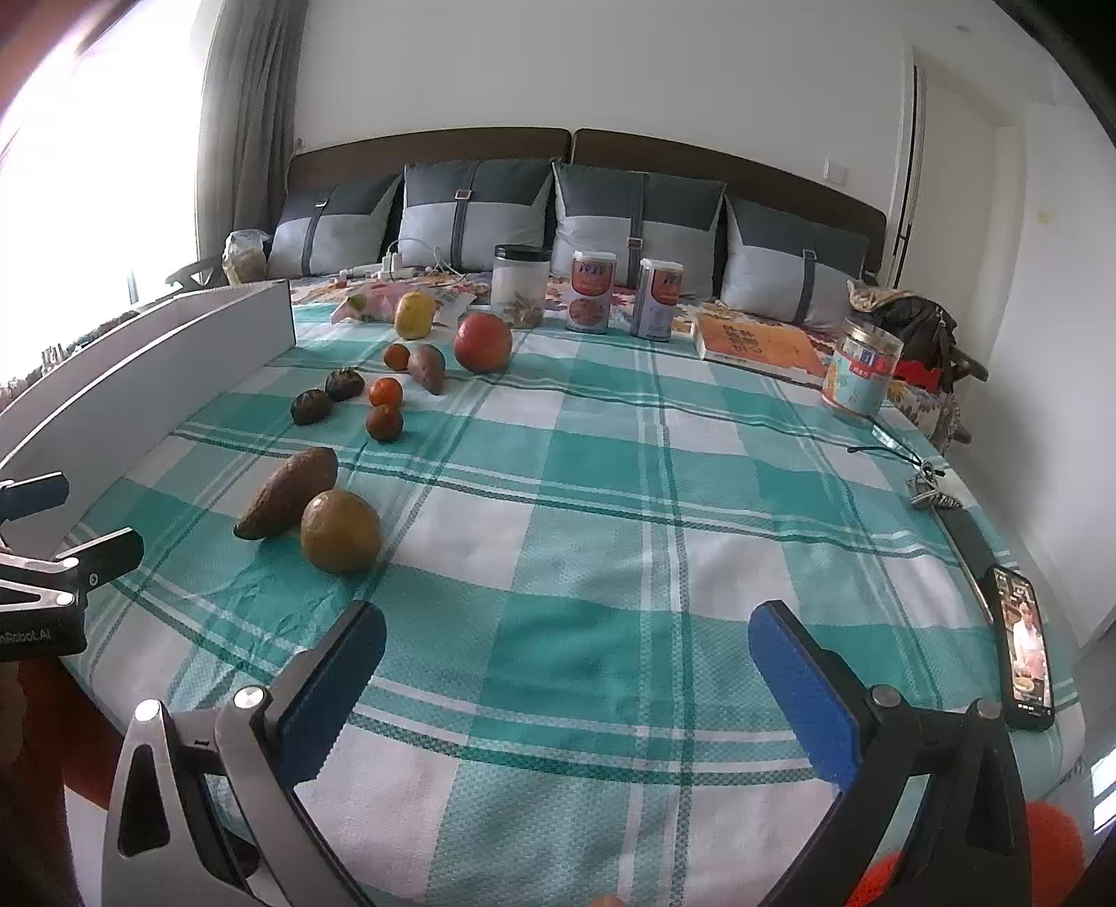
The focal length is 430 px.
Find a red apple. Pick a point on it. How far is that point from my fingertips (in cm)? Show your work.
Where the fingertips would meet: pixel (567, 597), depth ≈ 12.9 cm
Red apple: pixel (482, 345), depth ≈ 42.5 cm
Ahead = object depth − fingertip depth = 42.5 − 12.9 = 29.6 cm
Right of the fingertips ≈ -8.5 cm
Down from the fingertips ≈ -17.6 cm
Straight-line distance = √(ahead² + right² + down²) = √(29.6² + (-8.5)² + (-17.6)²) = 35.5 cm
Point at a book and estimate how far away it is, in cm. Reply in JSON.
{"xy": [776, 351], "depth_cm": 57.5}
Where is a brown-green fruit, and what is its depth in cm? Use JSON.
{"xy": [339, 536], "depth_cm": 20.2}
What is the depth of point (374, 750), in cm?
14.7
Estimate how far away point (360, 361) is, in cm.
46.0
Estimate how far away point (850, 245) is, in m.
1.129
